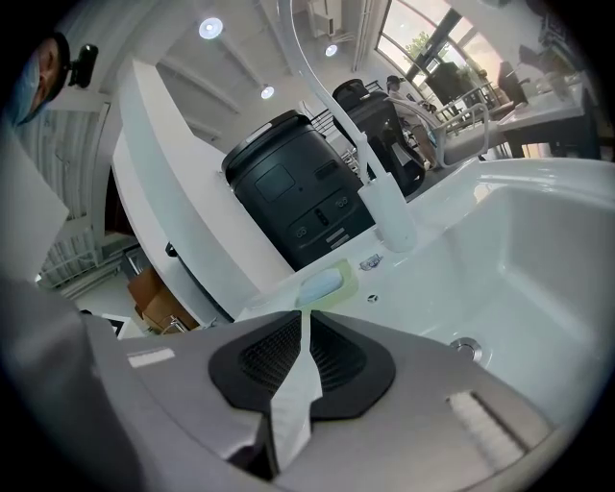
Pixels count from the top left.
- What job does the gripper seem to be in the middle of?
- Handling something beside a sink
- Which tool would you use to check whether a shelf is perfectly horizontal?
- A spirit level
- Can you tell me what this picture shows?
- A gripper is held over the edge of a white sink in a bright room, with a tall curved faucet, a large black machine or bin behind it, and a person in the background.
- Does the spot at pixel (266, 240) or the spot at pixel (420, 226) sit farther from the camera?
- The spot at pixel (266, 240)
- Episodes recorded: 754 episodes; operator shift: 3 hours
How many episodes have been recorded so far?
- 754 episodes have been recorded.
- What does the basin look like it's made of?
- It looks like glossy white ceramic.
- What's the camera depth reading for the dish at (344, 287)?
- 22 centimeters
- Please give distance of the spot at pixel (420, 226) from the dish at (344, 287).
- 16 centimeters
